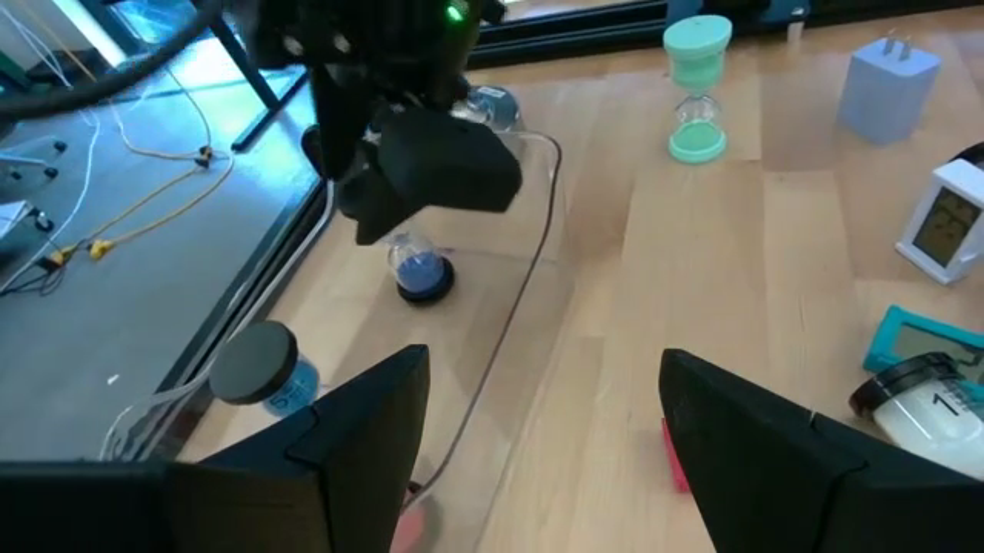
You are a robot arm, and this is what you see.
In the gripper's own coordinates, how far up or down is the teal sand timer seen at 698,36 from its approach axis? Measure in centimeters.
Up by 9.8 centimetres.
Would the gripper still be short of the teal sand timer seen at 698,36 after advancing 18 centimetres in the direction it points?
Yes.
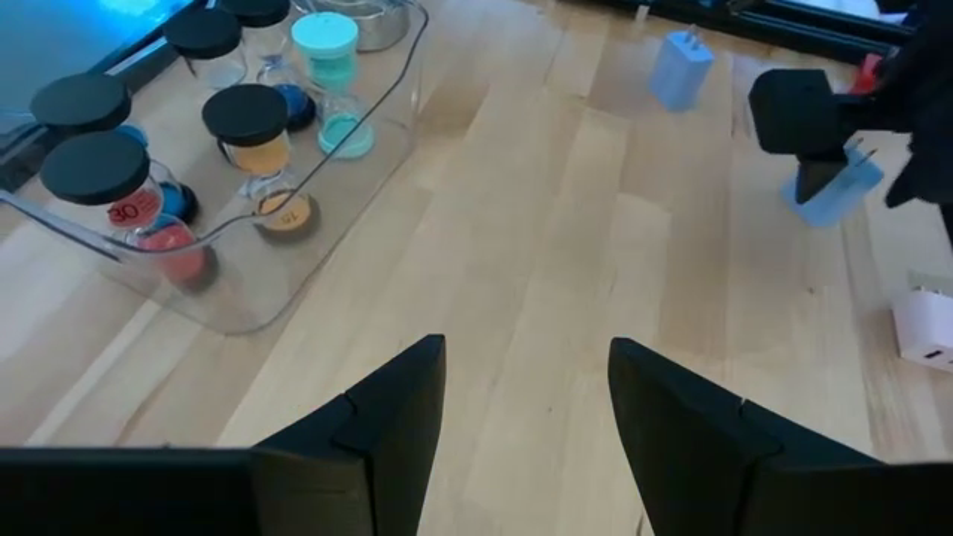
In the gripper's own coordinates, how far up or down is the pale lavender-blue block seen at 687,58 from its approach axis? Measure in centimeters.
Up by 8.9 centimetres.
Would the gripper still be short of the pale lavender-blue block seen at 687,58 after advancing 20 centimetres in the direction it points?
Yes.
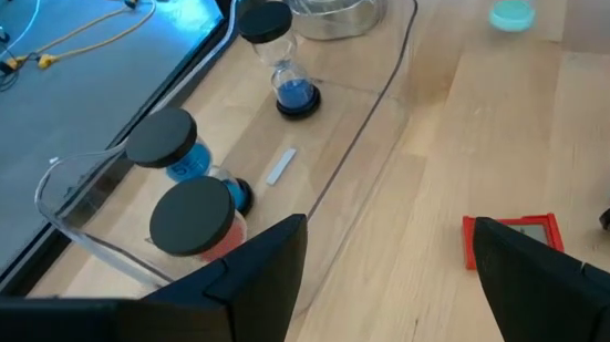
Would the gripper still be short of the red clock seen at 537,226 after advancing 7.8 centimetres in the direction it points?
Yes.
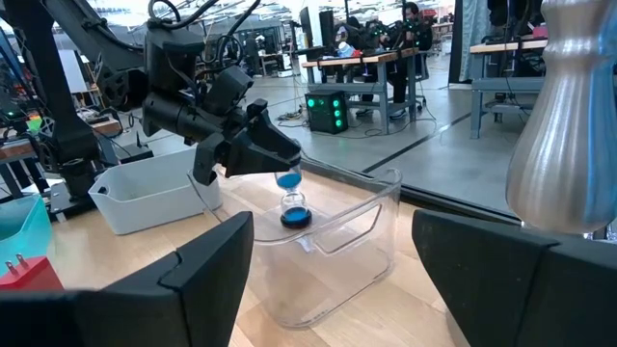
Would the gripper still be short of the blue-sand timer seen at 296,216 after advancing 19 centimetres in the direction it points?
Yes.
